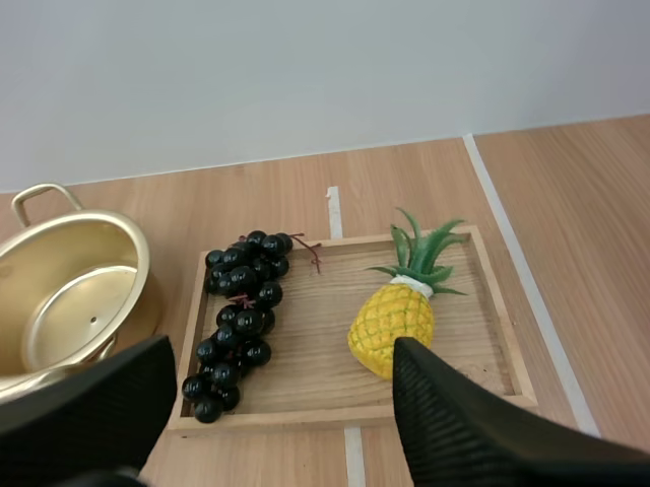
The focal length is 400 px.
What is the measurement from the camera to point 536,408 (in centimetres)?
28.4

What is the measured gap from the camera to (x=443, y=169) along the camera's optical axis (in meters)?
0.44

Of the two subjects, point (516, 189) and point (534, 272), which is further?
point (516, 189)

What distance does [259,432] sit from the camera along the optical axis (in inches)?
11.75

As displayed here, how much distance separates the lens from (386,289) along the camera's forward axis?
288 mm

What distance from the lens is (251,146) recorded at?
0.47 meters

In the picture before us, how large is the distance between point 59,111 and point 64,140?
0.04 m

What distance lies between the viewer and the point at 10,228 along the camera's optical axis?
0.47 meters

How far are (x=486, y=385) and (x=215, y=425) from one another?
201 millimetres

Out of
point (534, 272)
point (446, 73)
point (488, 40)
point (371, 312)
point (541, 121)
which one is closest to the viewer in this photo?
point (371, 312)

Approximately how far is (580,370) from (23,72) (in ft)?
1.82

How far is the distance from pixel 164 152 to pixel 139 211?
75 mm

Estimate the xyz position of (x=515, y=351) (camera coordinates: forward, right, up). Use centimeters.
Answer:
(28.7, 13.7, -7.7)

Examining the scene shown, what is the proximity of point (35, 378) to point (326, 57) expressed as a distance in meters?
0.35

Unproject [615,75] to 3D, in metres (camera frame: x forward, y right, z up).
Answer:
(0.412, 0.303, 0.181)

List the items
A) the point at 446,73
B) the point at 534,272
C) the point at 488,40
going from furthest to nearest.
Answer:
the point at 446,73 → the point at 488,40 → the point at 534,272

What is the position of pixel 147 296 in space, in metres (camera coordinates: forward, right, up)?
(0.335, -0.154, -0.043)

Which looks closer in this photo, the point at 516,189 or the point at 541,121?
the point at 516,189

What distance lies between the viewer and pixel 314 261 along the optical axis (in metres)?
0.36

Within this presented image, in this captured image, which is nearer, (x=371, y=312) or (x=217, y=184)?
(x=371, y=312)

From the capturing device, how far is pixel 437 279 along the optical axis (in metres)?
0.29

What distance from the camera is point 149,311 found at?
34.3cm

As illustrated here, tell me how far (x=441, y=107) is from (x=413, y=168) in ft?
0.24
